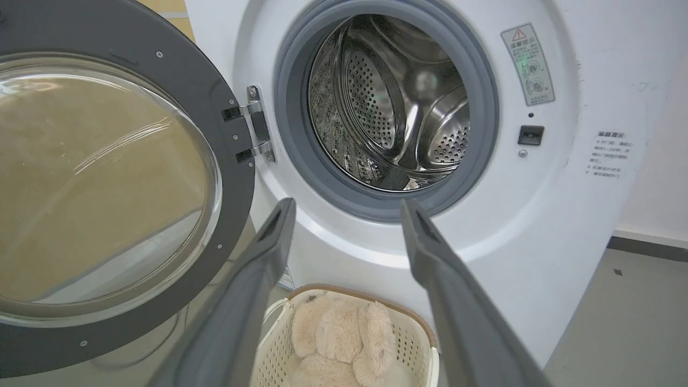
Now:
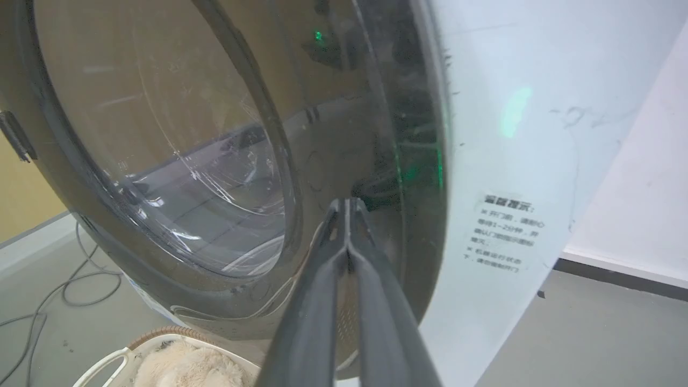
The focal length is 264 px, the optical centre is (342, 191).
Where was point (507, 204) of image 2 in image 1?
[611, 135]
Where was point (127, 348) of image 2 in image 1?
[286, 298]
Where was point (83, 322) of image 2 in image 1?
hidden
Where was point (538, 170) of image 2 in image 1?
[627, 114]
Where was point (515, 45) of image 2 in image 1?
[610, 55]
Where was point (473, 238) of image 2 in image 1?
[591, 159]
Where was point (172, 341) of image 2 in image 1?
[315, 296]
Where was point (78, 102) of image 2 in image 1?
[288, 112]
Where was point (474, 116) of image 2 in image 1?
[590, 89]
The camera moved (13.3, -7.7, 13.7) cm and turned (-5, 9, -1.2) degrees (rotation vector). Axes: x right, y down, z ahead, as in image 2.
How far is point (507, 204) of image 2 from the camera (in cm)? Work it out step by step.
In image 1: (611, 135)
Lens distortion: too large to triangulate
Estimated depth ~ 13.6 cm
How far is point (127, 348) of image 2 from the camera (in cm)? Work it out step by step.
In image 1: (286, 298)
Lens distortion: too large to triangulate
Estimated depth ~ 39.1 cm
